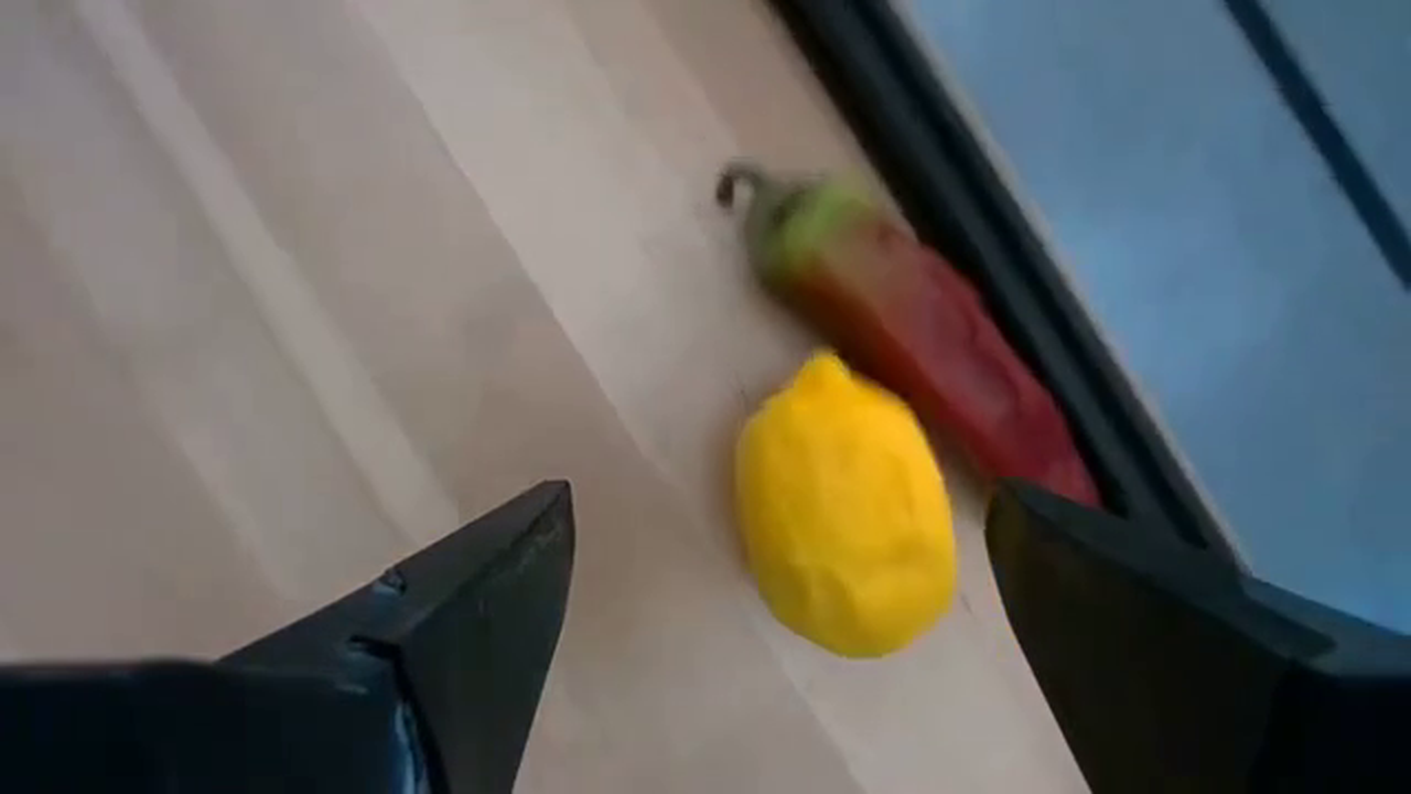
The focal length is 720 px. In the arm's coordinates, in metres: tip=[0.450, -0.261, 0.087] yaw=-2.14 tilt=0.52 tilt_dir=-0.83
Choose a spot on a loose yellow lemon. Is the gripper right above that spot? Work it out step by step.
Loose yellow lemon: at (843, 512)
Where the gripper would land: (701, 510)
Error right in the image ≈ 0.024 m
Error up in the image ≈ 0.000 m
Image right, in the arm's axes = (cos(yaw), sin(yaw)) = (cos(-2.14), sin(-2.14)) = (-0.539, -0.842)
Image up, in the arm's axes = (-sin(yaw), cos(yaw)) = (0.842, -0.539)
Move = error right × image right + error up × image up = 0.024 × (-0.539, -0.842) + 0.000 × (0.842, -0.539) = (-0.013, -0.020) m
Target = tip + move = (0.450, -0.261) + (-0.013, -0.020) = (0.437, -0.281) m
Length of the move = √((-0.013)² + (-0.020)²) = 0.024 m
Lined up (within 0.02 m)? 0.024 ≥ 0.02, so no
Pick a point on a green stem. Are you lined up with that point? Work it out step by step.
Green stem: at (812, 223)
Where the gripper would land: (701, 510)
Error right in the image ≈ 0.022 m
Error up in the image ≈ 0.066 m
Image right, in the arm's axes = (cos(yaw), sin(yaw)) = (cos(-2.14), sin(-2.14)) = (-0.539, -0.842)
Image up, in the arm's axes = (-sin(yaw), cos(yaw)) = (0.842, -0.539)
Move = error right × image right + error up × image up = 0.022 × (-0.539, -0.842) + 0.066 × (0.842, -0.539) = (0.044, -0.054) m
Target = tip + move = (0.450, -0.261) + (0.044, -0.054) = (0.494, -0.315) m
Length of the move = √(0.044² + (-0.054)²) = 0.070 m
Lined up (within 0.02 m)? 0.070 ≥ 0.02, so no
